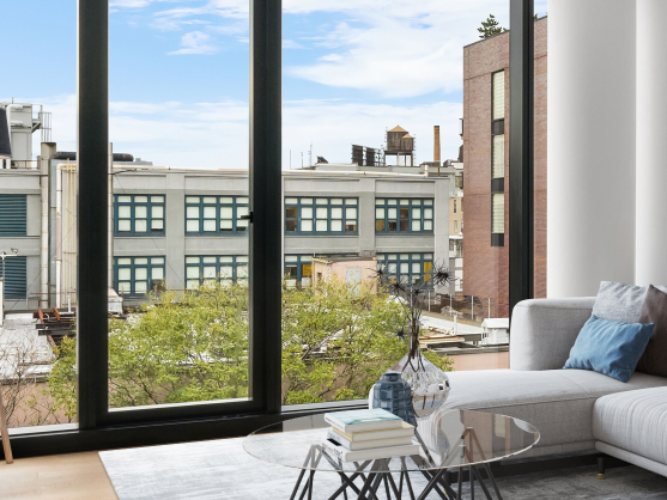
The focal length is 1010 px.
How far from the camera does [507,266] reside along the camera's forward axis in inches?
243

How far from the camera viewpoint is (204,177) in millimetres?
5646

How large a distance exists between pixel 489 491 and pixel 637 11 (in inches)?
132

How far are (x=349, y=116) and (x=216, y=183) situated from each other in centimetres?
82

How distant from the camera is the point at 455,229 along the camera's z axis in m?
6.11

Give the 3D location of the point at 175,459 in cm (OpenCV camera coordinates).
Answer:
(-73, 102, 519)

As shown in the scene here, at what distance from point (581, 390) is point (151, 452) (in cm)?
225

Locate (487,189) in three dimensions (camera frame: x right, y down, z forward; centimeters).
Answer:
(95, -37, 615)

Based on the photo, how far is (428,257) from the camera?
6022mm

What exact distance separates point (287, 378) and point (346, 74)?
1.73 metres

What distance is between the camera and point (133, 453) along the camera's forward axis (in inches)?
211

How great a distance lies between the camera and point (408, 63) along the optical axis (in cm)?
592

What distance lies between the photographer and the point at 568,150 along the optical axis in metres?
5.50

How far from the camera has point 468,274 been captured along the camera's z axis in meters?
6.12

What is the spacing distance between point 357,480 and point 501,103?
301 cm

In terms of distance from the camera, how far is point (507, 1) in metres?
6.13

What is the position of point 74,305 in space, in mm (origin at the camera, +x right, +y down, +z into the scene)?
(-1267, 279, 5525)

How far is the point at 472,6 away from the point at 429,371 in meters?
3.01
